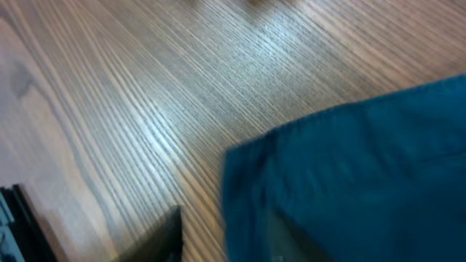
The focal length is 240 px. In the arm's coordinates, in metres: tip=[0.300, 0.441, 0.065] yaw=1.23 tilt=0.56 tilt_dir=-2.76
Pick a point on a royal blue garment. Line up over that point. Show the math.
Royal blue garment: pixel (357, 168)
Where the gripper would land: (268, 182)
Offset right in the image ~ 0.051 m
Offset up in the image ~ 0.014 m
Image right, in the arm's axes = (cos(yaw), sin(yaw)) = (cos(1.23), sin(1.23)) = (0.334, 0.942)
Image up, in the arm's axes = (-sin(yaw), cos(yaw)) = (-0.942, 0.334)
Move = offset right * image right + offset up * image up = 0.051 * (0.334, 0.942) + 0.014 * (-0.942, 0.334) = (0.004, 0.053) m
New position = tip + move = (0.300, 0.441) + (0.004, 0.053) = (0.304, 0.494) m
Distance to move = sqrt(0.004**2 + 0.053**2) = 0.053 m
Lined up to begin with (within 0.02 m)? 0.053 >= 0.02, so no
